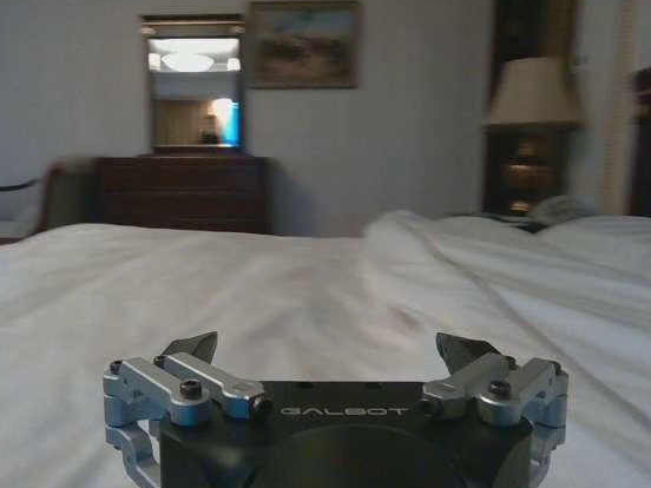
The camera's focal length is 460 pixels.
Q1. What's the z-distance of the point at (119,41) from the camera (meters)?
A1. about 3.287 meters

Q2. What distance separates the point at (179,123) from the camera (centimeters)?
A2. about 338.1 centimeters

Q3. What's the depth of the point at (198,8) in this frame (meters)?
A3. about 3.257 meters

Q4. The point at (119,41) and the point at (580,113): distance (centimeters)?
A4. about 304.9 centimeters

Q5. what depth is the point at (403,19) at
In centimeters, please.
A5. about 331.0 centimeters

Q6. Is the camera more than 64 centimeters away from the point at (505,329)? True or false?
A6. false

